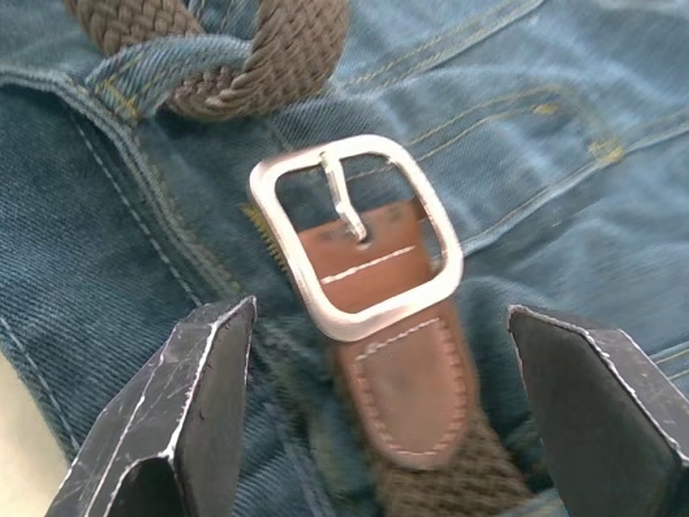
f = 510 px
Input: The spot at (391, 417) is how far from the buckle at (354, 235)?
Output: 4.2 centimetres
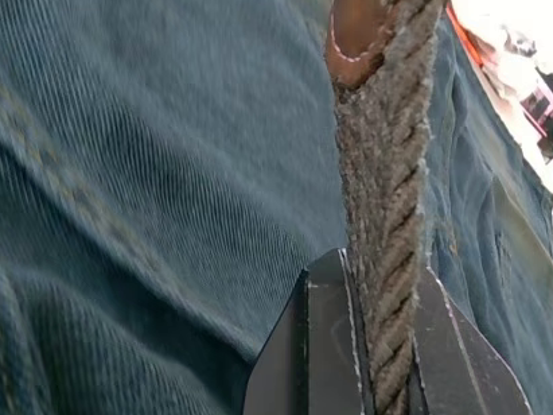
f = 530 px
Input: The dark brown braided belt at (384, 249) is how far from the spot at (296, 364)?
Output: 1.8 centimetres
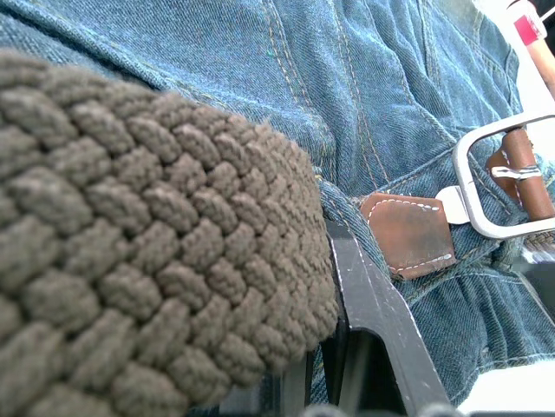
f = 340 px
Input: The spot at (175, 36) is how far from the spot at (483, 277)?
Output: 13.8 centimetres
